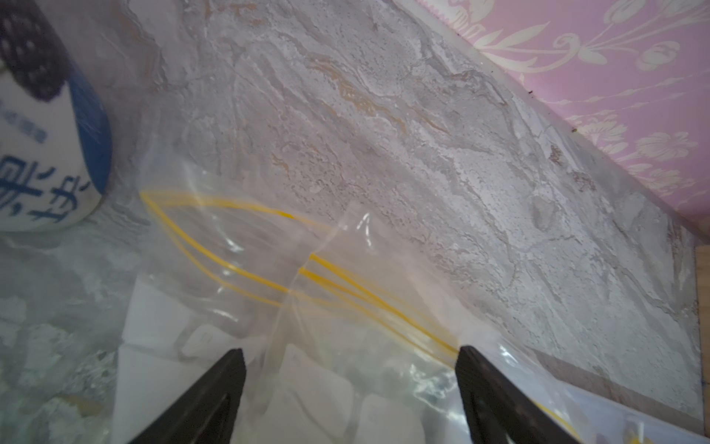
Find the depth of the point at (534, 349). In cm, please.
roughly 18.6cm

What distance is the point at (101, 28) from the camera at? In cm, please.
roughly 11.9cm

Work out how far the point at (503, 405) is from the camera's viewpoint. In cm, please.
roughly 6.9cm

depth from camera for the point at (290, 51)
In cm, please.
roughly 15.4cm

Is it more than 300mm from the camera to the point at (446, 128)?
no

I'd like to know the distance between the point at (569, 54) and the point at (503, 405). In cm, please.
roughly 29.0cm

